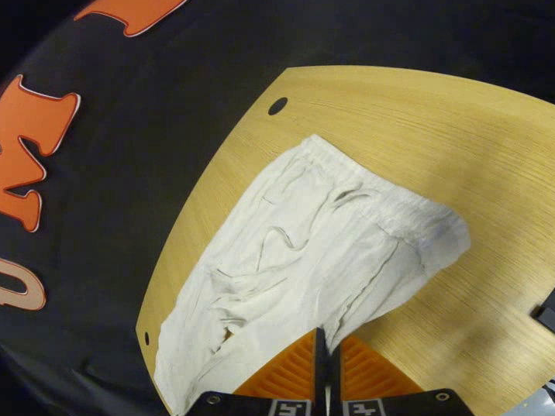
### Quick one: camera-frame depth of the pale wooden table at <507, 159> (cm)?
Roughly 16.2 centimeters

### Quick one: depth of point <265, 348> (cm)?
Roughly 25.7 centimeters

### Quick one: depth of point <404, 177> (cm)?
Roughly 24.3 centimeters

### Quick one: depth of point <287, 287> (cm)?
Roughly 27.2 centimeters

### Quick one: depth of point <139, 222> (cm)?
Roughly 60.2 centimeters

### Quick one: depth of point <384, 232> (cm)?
Roughly 21.2 centimeters

